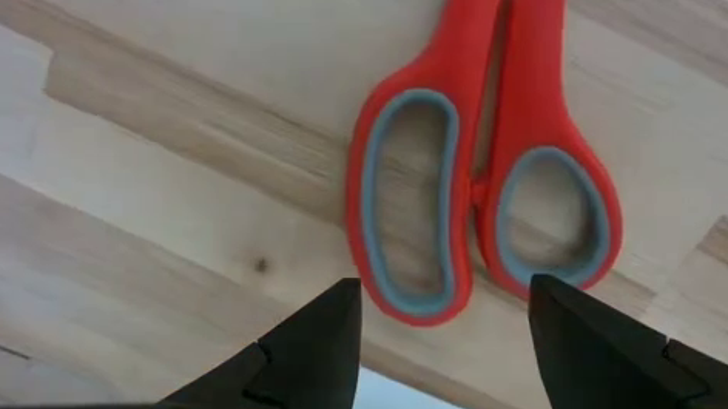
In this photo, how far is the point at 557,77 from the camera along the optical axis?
0.396 feet

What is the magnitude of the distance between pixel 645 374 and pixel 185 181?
5.10 inches

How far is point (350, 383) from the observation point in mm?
96

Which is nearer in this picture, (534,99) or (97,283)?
(534,99)

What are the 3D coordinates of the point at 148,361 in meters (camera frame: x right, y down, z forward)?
(-0.074, 0.055, 0.180)

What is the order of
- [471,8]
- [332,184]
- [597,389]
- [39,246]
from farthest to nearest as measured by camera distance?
[39,246]
[332,184]
[471,8]
[597,389]

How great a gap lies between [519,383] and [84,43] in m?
0.162

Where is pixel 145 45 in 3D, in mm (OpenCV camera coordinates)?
(-57, -42, 139)

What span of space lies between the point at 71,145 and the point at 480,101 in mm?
118

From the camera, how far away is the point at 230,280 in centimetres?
16.2

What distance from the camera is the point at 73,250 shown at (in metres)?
0.167

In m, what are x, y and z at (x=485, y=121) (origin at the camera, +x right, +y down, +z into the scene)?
(0.032, -0.022, 0.132)

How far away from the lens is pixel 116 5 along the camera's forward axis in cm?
13.6

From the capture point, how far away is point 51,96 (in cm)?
14.9

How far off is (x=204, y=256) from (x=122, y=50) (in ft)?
0.205

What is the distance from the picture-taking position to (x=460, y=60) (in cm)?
12.2

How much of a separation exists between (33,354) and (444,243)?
0.153 metres

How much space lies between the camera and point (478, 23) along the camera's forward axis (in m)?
0.118

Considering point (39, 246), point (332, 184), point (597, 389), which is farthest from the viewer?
point (39, 246)

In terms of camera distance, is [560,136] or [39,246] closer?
[560,136]

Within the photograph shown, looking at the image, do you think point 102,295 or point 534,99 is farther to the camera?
point 102,295

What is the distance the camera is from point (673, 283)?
0.139m

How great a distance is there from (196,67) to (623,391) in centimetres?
12.5
